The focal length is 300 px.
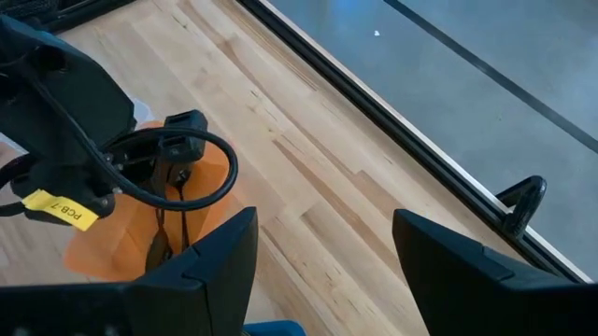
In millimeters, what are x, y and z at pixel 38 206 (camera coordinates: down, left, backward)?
(26, 175, -197)

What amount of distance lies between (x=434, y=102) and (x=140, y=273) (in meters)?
1.580

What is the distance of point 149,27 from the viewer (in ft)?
1.753

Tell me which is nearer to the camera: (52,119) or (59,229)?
(52,119)

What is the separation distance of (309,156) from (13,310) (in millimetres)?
407

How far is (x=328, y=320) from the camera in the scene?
34.8cm

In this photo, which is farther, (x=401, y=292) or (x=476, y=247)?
(x=401, y=292)

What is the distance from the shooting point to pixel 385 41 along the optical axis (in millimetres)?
1758

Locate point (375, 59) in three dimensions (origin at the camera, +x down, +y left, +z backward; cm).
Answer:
(-61.1, -39.6, -169.7)

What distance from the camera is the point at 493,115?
156.3 cm

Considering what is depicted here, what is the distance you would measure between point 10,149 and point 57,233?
0.157m

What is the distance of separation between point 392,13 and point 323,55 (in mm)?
1650

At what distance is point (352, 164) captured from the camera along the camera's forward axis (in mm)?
435

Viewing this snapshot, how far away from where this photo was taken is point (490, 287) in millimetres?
61

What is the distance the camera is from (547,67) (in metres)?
1.724

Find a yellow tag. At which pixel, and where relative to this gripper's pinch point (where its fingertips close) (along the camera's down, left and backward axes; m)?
[62,209], offset (0.010, 0.176, -0.095)

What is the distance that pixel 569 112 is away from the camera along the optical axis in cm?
159.1
